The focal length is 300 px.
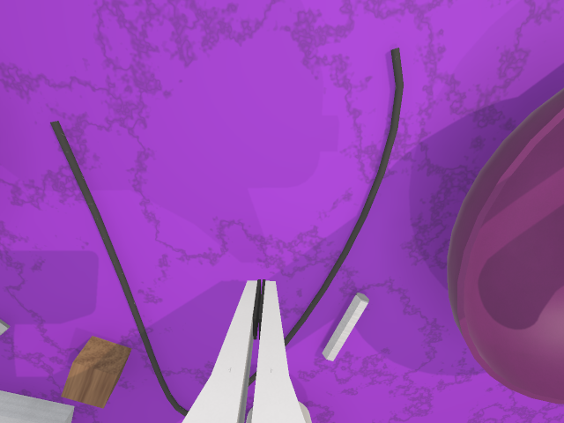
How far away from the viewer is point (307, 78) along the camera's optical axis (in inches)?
5.65

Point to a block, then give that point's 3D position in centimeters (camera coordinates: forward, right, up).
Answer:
(95, 372), at (17.9, -11.0, -9.5)

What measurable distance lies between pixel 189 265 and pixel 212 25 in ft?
0.41

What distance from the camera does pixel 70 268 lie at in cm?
17.7

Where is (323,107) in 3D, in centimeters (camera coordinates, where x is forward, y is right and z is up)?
(14.9, 2.0, 5.1)

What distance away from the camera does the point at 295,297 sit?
18.9 centimetres

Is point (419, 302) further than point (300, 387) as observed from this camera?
No

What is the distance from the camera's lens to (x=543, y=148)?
0.15 metres

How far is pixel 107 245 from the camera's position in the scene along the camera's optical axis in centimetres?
16.8

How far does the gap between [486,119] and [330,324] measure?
147mm

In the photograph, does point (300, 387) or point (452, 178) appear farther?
point (300, 387)

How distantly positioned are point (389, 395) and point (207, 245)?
175 mm

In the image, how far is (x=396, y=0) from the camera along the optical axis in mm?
133

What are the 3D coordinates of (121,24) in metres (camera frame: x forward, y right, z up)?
(0.133, -0.070, 0.082)

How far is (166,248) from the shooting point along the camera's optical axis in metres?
0.17

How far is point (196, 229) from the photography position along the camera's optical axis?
0.559ft

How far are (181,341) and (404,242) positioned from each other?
6.06 inches

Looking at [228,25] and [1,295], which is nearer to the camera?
[228,25]
